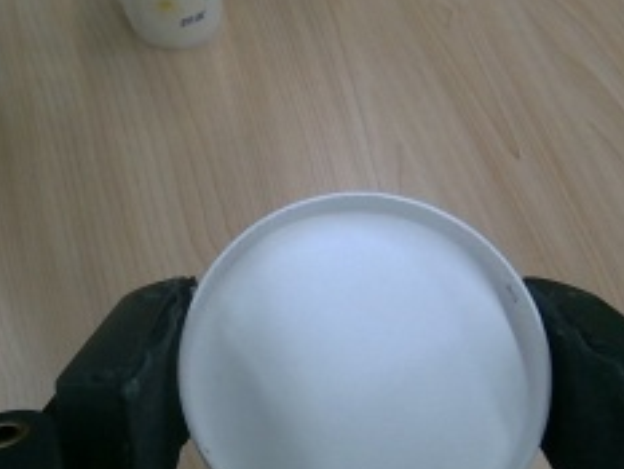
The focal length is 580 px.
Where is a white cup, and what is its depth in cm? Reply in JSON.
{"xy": [365, 376], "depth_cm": 8.2}
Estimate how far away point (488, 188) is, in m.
0.298
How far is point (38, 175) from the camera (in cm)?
29.8
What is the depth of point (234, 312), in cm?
8.5
